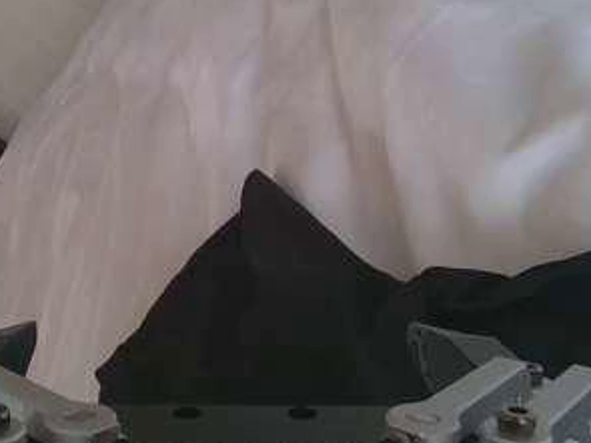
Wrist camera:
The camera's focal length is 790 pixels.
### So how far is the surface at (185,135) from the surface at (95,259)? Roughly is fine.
approximately 14 centimetres

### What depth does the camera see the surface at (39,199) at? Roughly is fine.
approximately 103 centimetres

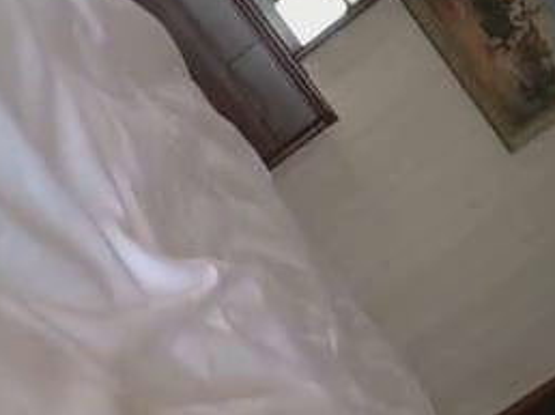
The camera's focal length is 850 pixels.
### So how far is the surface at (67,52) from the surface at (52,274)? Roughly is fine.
approximately 32 centimetres

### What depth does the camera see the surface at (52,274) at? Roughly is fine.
approximately 30 centimetres

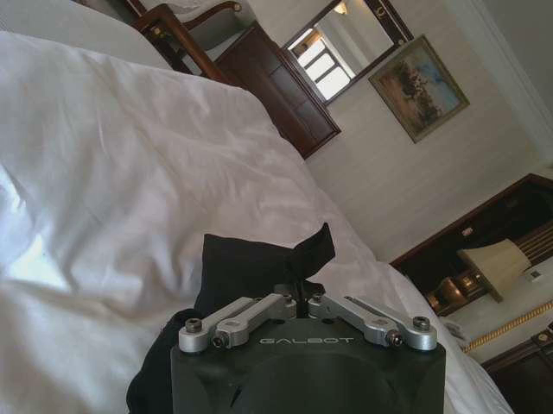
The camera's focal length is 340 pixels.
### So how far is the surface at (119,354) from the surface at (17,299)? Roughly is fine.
approximately 7 centimetres

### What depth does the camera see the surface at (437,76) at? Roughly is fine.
approximately 322 centimetres

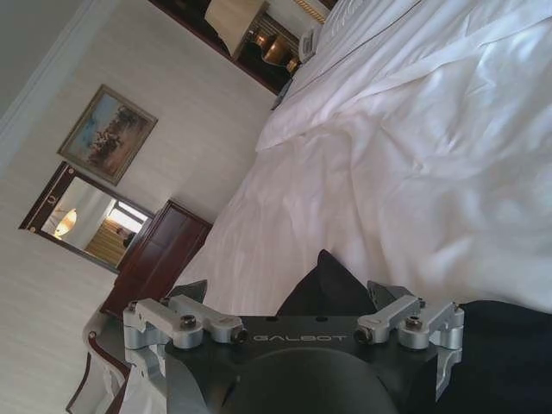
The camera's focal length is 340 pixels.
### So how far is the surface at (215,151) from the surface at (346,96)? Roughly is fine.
approximately 294 centimetres

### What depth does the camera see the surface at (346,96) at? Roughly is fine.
approximately 82 centimetres

